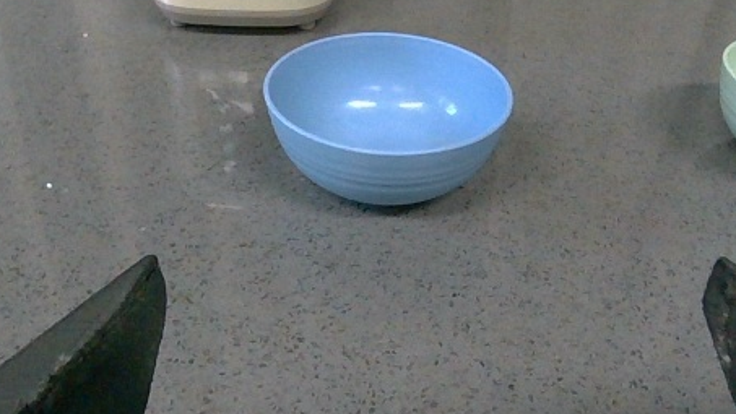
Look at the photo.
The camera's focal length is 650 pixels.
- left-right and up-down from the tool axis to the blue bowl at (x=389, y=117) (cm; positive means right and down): [0.5, 12.7]
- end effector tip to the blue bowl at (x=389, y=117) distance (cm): 32.2
